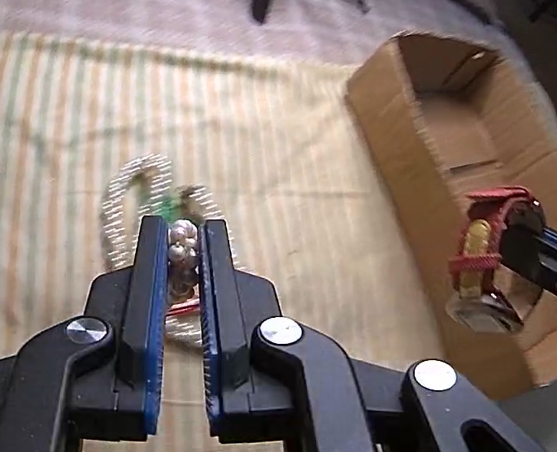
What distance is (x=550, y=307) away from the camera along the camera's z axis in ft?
1.276

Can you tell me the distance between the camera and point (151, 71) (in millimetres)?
294

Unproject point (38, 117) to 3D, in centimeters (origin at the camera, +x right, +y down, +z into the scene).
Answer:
(-12.9, -5.6, 24.3)

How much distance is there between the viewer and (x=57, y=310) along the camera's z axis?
0.706ft

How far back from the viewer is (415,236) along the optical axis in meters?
0.330

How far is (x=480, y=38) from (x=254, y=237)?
439 mm

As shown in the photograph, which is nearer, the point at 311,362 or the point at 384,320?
the point at 311,362

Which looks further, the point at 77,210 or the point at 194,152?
the point at 194,152

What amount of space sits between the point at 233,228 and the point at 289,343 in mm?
203

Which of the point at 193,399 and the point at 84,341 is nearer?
the point at 84,341

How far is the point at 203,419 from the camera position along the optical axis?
0.757ft

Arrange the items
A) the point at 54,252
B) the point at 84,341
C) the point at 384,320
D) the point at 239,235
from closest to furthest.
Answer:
the point at 84,341 → the point at 54,252 → the point at 239,235 → the point at 384,320

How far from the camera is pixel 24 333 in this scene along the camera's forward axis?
203 millimetres

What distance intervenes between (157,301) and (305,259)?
0.210 meters

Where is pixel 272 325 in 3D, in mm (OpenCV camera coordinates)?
(-1, 17, 82)

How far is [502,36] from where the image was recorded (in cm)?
59.4

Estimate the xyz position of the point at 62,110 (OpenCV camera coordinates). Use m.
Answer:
(-0.119, -0.061, 0.252)

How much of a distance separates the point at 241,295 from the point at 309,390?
0.028m

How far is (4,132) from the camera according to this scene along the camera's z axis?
0.753 ft

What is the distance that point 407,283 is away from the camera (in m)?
0.326

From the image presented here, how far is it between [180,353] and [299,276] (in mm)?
83

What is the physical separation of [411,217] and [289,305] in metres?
0.107

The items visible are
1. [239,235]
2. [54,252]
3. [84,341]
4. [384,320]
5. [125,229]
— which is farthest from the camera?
[384,320]
